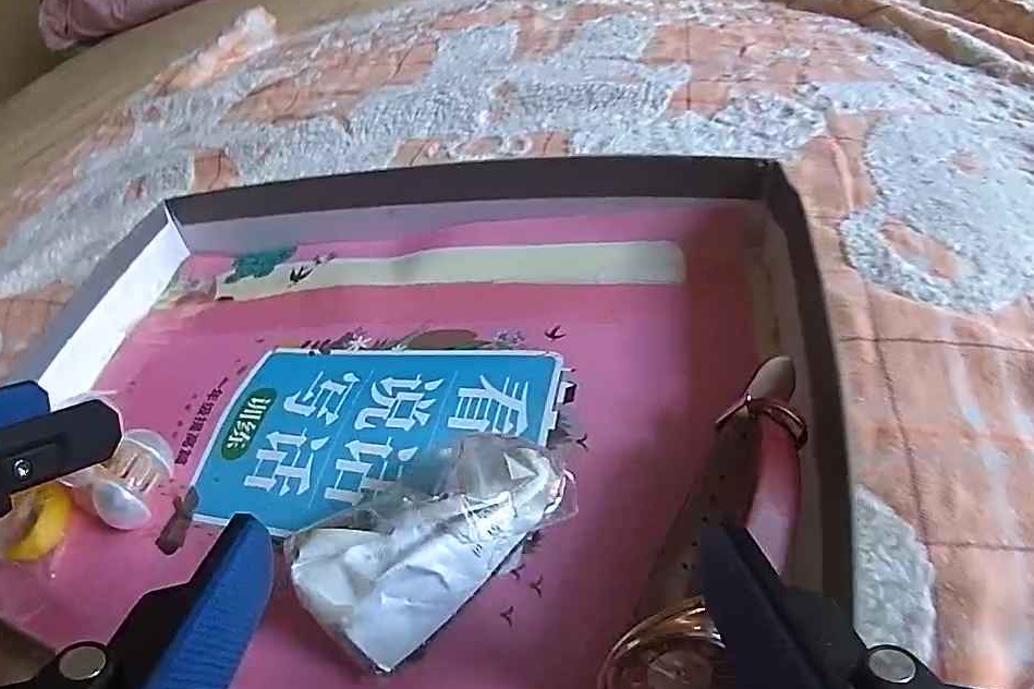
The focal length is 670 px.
1. Planning a pinch grasp on the crinkled bag at (426, 543): how wide is it?
1) 0.3 inches
2) 0.5 inches
3) 1.4 inches
4) 0.8 inches
3)
2. I'd like the distance from the camera to the watch at (666, 663).
1) 11.2 inches
2) 5.2 inches
2)
3. Find the depth of the crinkled bag at (426, 543).
1) 6.2 inches
2) 10.8 inches
1)
